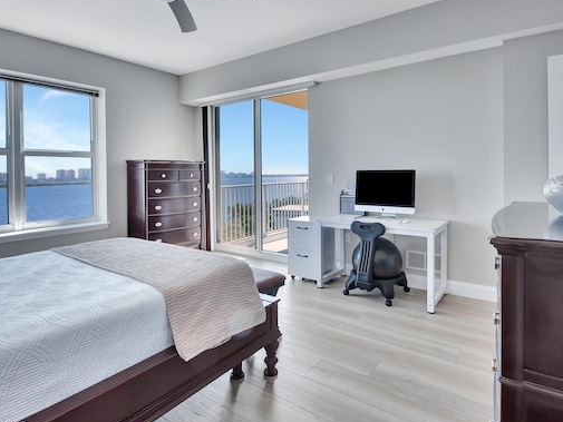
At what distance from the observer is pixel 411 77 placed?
336cm

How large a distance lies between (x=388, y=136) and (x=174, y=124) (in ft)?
10.4

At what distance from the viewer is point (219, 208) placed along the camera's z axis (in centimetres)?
538

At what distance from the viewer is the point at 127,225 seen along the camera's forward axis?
459cm

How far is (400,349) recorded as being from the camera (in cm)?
224

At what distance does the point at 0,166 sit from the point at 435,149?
173 inches

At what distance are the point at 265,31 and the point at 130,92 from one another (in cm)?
210

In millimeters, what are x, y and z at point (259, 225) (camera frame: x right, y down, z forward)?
(-309, 208, 4912)

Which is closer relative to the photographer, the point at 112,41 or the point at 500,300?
the point at 500,300

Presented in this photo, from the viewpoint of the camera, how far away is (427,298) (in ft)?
9.65

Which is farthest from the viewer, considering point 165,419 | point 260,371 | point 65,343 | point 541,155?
point 541,155

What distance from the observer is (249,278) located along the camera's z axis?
1.87 metres

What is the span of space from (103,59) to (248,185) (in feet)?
7.76

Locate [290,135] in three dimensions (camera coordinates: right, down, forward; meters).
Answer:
(0.13, -1.03, 4.68)

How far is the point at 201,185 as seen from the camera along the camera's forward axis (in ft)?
16.2

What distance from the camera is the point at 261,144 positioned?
4779 mm

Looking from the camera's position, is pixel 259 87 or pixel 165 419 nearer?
pixel 165 419

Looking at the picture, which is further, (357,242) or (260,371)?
(357,242)

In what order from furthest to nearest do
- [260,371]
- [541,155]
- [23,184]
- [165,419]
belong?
[23,184]
[541,155]
[260,371]
[165,419]

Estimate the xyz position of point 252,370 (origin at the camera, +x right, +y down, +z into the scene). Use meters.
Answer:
(-0.17, 0.96, 2.07)

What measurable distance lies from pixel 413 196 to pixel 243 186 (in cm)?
265

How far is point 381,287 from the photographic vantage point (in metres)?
3.06

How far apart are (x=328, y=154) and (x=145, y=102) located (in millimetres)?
2637
